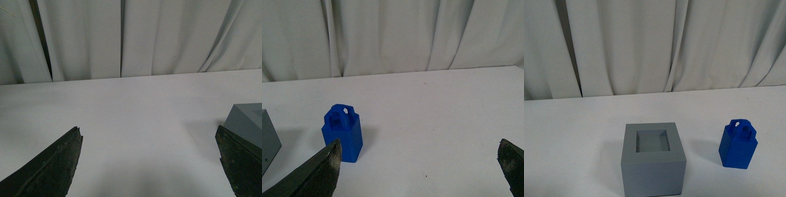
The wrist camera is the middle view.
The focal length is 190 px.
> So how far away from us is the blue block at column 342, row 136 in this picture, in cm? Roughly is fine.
29
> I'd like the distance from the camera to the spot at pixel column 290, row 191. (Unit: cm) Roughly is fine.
6
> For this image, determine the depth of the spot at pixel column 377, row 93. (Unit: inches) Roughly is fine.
20
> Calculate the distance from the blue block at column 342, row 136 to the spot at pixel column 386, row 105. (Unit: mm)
192
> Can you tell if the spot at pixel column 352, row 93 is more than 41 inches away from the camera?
No.
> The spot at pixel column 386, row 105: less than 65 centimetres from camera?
Yes.
